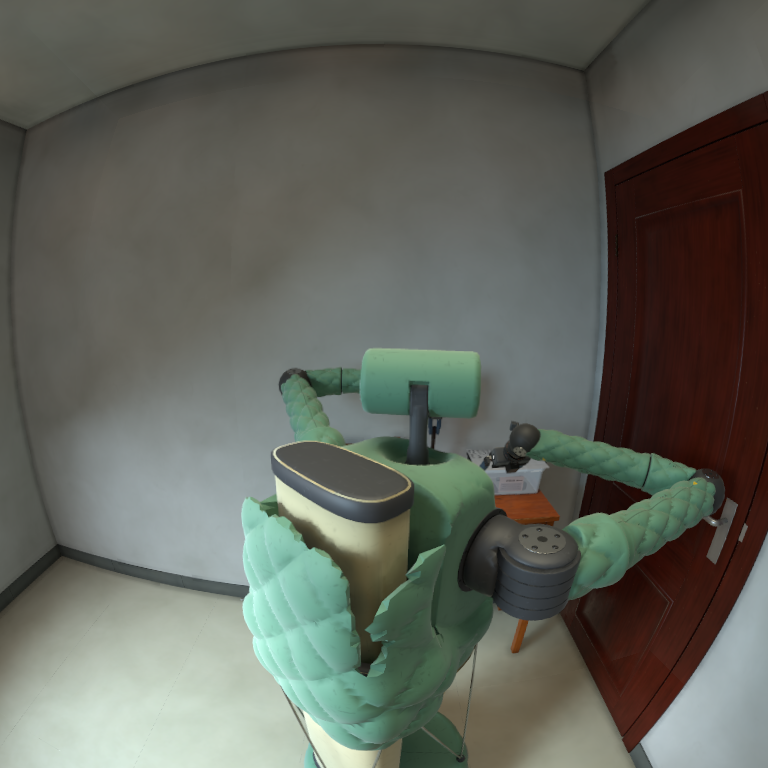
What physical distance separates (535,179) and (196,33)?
1.570 meters

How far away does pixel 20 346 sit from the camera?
1534mm

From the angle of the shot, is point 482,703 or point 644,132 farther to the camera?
point 482,703

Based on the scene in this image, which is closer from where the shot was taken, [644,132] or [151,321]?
[644,132]

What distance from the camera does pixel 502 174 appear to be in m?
1.396

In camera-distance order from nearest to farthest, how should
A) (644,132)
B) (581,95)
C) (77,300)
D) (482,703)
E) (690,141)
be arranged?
(690,141) < (644,132) < (482,703) < (581,95) < (77,300)

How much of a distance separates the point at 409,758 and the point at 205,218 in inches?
82.92

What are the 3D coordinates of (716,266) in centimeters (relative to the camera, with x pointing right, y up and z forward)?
(92.3, 32.6, 78.0)

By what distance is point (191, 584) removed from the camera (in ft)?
5.884

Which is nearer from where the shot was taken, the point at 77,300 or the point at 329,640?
the point at 329,640

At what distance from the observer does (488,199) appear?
1.419 m

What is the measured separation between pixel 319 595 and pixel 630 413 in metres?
1.319

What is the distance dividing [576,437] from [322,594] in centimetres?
75.9

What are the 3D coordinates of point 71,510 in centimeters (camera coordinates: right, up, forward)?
(-185.9, -75.3, 173.1)

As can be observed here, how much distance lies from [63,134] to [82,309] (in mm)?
1033

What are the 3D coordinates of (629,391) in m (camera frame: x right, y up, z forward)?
(0.913, -0.028, 1.265)

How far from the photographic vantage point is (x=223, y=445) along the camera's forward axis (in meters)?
1.630

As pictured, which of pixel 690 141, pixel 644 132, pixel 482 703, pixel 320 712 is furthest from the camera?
pixel 482 703

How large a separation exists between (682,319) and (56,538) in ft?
11.096

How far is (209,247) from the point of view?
145.7 cm

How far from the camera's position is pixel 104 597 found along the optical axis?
1.570 metres

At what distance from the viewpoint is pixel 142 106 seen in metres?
1.301

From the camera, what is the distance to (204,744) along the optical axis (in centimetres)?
90.4
